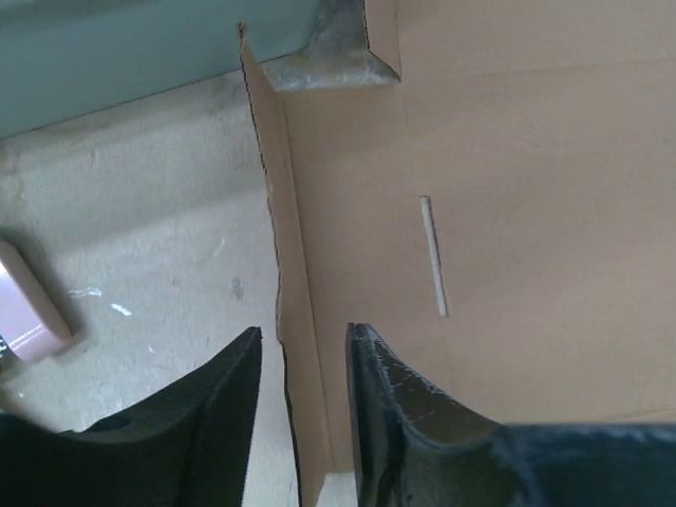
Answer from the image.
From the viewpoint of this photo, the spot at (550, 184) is 23.4 centimeters away.
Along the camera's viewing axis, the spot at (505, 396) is 21.5 centimeters out.
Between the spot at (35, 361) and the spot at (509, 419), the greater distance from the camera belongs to the spot at (509, 419).
